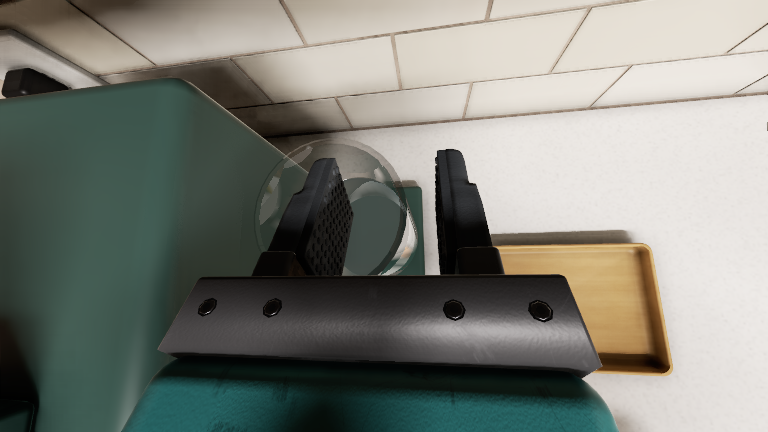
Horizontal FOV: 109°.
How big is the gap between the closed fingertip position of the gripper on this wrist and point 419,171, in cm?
24.1

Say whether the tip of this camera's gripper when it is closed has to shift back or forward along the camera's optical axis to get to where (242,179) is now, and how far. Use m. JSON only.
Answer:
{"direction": "forward", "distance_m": 0.043}

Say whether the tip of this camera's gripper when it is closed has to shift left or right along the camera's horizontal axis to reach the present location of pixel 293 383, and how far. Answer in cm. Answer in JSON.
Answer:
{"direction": "left", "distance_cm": 2.1}

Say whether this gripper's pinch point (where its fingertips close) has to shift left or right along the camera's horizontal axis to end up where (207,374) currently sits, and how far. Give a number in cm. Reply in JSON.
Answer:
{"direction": "left", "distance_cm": 4.0}

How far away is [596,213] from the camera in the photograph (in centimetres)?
32.1

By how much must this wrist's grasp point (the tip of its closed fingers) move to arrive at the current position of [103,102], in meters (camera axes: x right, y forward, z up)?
(-0.142, 0.006, 0.042)

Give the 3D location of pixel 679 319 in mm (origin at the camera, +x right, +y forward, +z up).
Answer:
(313, 291, -109)

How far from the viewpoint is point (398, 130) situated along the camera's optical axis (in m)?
0.378

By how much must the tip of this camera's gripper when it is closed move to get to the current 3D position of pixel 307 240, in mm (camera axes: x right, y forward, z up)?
(-28, -41, -22)

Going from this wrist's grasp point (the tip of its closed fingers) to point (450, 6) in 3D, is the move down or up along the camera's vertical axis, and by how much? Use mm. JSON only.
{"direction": "up", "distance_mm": 141}

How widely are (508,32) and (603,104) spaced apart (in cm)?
19.4

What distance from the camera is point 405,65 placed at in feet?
0.866

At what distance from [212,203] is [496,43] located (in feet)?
0.836

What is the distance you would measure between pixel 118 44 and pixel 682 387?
24.56 inches

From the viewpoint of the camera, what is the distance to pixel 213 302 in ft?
0.230

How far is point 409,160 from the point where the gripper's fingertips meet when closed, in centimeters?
24.7

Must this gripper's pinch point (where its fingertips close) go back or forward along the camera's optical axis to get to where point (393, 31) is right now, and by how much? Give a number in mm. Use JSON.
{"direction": "forward", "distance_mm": 95}

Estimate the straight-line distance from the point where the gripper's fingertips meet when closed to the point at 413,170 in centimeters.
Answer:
24.2

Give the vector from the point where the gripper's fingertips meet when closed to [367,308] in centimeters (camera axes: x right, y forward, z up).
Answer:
(-0.7, -6.7, -3.5)

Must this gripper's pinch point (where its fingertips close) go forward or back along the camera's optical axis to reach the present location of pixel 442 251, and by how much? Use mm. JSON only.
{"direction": "back", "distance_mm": 42}
